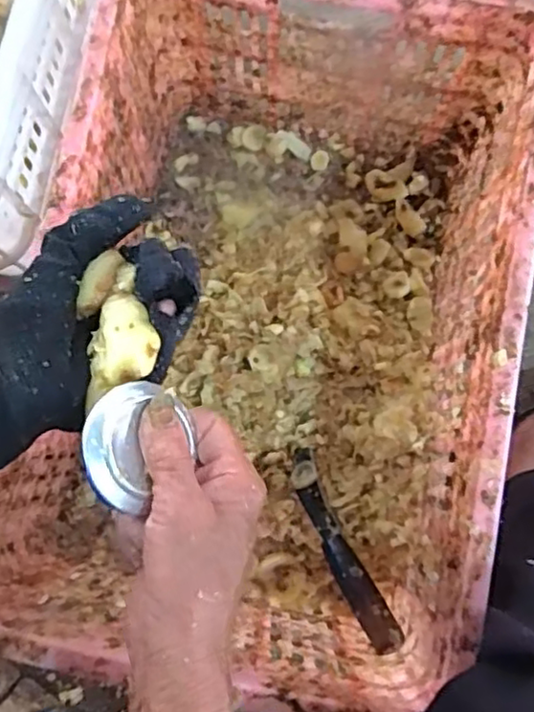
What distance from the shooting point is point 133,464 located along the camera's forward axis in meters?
0.317

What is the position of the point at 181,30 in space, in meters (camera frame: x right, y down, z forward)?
(-0.079, -0.300, 0.583)

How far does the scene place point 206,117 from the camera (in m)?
0.730

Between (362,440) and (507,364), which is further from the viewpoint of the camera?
(362,440)

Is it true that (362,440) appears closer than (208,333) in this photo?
Yes

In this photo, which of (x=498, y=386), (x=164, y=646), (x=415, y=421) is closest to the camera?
(x=164, y=646)

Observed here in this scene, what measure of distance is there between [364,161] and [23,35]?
0.396 meters

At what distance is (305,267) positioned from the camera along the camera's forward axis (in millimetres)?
696

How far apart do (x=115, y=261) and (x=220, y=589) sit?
17.7cm

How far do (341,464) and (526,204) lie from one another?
0.270m

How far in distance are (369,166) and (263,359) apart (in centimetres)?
27.3

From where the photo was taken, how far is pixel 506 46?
52.1 centimetres

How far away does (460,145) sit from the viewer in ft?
2.206

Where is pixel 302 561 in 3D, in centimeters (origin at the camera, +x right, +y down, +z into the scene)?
(3.3, 18.4, 60.6)

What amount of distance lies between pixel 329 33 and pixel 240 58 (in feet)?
0.329

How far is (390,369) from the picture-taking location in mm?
611

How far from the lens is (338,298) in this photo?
672mm

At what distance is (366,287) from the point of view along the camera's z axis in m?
0.690

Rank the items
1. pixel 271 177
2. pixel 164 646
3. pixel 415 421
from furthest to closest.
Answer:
pixel 271 177 → pixel 415 421 → pixel 164 646

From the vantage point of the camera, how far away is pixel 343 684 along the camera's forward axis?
43.9 centimetres

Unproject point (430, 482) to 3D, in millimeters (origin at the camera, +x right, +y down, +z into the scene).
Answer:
(133, 102, 540)

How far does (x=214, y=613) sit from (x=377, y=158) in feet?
1.892

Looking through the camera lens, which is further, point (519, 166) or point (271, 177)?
point (271, 177)
